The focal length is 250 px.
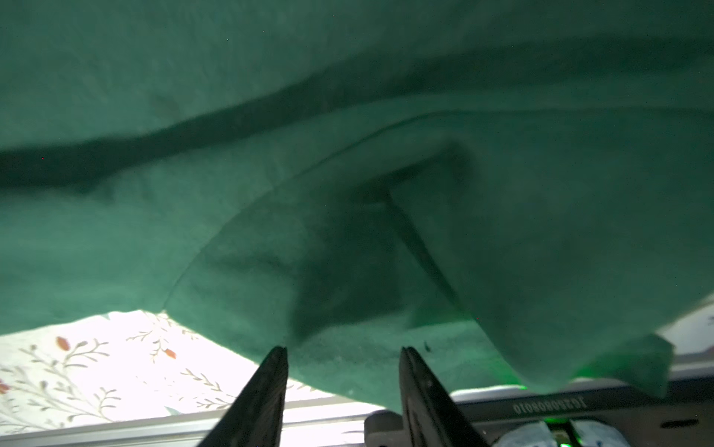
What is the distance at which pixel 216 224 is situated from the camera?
0.308 feet

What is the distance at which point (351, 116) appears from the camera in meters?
0.079

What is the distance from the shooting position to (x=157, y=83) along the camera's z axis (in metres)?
0.077

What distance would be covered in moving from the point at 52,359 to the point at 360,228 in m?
0.198

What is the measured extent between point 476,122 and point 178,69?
91 mm

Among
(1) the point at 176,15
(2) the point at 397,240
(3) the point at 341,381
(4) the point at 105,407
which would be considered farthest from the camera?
(4) the point at 105,407

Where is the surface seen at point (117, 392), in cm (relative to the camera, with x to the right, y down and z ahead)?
(-14.1, 10.2, 15.6)

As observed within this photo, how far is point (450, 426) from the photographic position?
2.42 inches

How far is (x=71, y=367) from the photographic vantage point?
0.149 metres

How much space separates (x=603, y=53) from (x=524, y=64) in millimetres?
20

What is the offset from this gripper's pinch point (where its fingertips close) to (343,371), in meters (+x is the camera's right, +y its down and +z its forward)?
(0.001, 0.020, 0.029)

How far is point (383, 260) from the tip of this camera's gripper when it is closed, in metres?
0.039

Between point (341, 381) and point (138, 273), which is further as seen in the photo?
point (341, 381)

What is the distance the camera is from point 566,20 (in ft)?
0.218

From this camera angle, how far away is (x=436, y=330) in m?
0.111

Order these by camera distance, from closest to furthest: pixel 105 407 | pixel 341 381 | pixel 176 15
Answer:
1. pixel 176 15
2. pixel 341 381
3. pixel 105 407

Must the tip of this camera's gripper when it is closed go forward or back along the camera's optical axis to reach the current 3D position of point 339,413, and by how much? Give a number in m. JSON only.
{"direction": "forward", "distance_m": 0.056}

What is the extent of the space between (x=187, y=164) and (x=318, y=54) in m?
0.054

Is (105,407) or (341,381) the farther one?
(105,407)

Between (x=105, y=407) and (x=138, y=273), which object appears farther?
(x=105, y=407)

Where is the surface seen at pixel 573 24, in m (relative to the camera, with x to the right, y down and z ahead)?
(0.061, -0.048, 0.067)

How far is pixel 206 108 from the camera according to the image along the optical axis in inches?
3.11

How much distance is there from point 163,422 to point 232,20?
225 millimetres

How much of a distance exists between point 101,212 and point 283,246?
62 mm

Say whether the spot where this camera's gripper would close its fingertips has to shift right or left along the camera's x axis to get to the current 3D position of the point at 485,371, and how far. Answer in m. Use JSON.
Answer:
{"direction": "right", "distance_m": 0.071}

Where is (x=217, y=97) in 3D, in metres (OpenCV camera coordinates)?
(-0.039, -0.035, 0.078)

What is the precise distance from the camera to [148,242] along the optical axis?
0.094 m
